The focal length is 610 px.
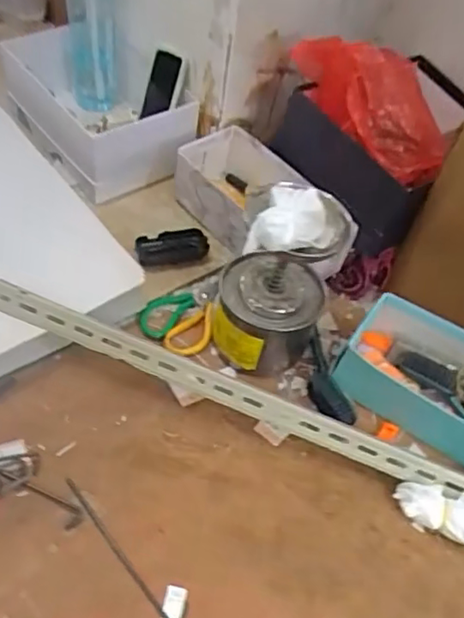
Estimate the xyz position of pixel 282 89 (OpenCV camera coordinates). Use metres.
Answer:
(0.081, -0.358, 1.073)

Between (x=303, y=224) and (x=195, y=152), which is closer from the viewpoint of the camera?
(x=303, y=224)

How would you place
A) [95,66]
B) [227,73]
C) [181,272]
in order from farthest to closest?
[95,66] → [227,73] → [181,272]

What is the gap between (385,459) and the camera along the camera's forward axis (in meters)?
0.744

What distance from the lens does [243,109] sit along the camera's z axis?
1.064m

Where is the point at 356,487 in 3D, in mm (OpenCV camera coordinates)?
(157, 225, 754)

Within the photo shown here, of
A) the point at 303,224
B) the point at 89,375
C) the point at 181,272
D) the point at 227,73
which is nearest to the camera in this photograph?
the point at 303,224

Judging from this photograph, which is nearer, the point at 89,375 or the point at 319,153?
the point at 89,375

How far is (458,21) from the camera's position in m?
1.071

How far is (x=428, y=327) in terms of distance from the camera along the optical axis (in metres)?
0.866

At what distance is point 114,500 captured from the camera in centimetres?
71.5

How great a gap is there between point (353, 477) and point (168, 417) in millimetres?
253

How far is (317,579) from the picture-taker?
2.225ft

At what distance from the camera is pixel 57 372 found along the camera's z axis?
0.800 metres

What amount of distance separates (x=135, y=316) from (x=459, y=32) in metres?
0.718

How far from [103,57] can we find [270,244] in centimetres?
68.1

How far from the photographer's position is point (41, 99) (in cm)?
104.0

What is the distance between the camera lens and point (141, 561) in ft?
2.198

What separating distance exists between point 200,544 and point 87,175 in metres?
0.611

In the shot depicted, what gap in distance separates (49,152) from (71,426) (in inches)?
20.99

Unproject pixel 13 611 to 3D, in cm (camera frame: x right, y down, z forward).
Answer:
(-23.9, 33.0, 61.4)

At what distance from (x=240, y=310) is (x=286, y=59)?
17.62 inches

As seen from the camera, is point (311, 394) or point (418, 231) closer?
point (311, 394)
